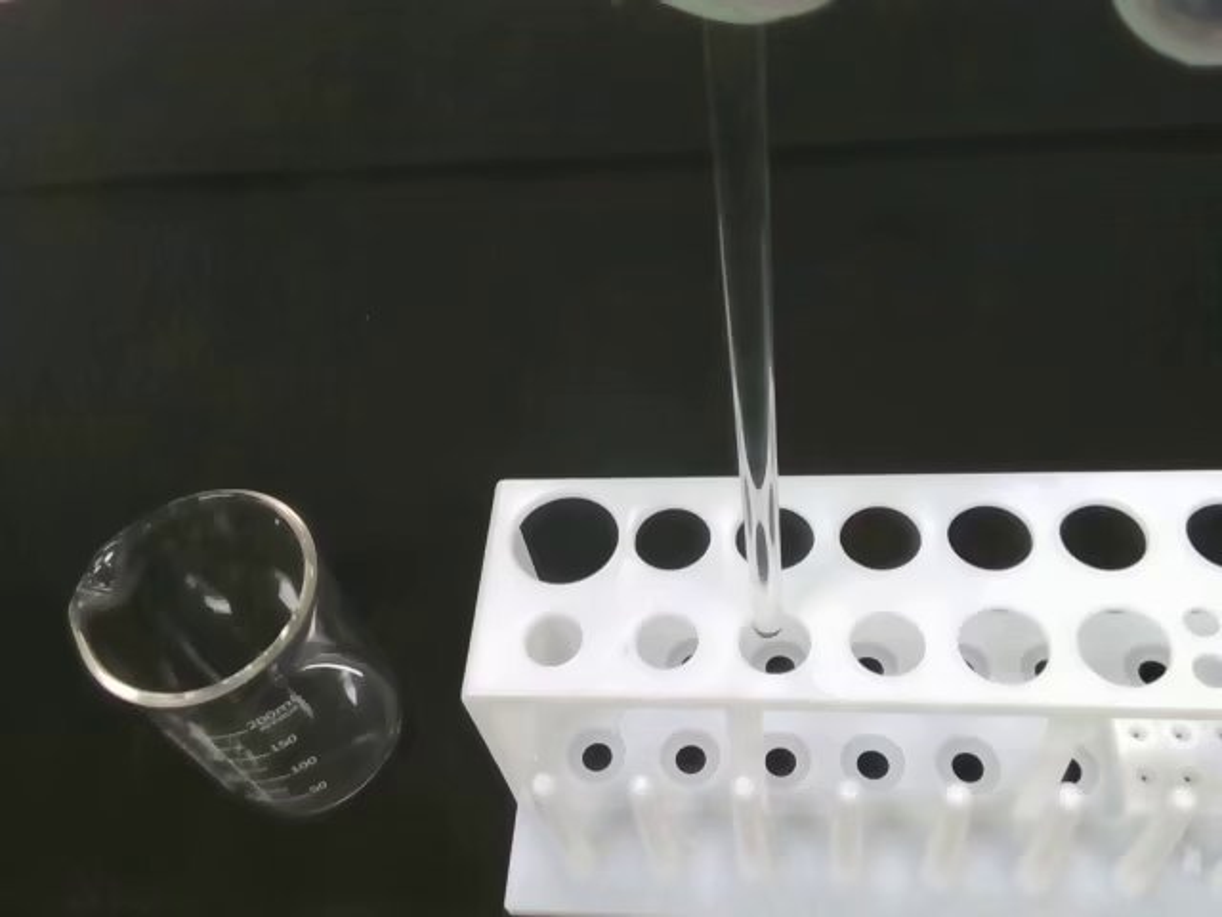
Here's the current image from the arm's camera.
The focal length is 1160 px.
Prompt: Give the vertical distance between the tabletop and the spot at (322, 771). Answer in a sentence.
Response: It's 26 mm up.

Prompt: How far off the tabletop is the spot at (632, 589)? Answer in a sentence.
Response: It's 88 mm up.

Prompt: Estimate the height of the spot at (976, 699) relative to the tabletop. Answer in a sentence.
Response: Its height is 89 mm.

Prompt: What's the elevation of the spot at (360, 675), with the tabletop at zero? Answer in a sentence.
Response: Its height is 43 mm.

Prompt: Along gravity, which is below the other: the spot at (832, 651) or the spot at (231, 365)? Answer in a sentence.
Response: It's the spot at (231, 365).

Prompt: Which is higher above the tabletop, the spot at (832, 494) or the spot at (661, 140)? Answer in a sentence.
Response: It's the spot at (832, 494).

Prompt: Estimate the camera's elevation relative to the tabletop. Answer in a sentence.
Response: It's 367 mm up.

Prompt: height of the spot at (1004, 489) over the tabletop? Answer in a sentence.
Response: Its height is 89 mm.

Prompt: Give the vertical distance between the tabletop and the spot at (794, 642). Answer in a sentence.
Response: It's 80 mm up.

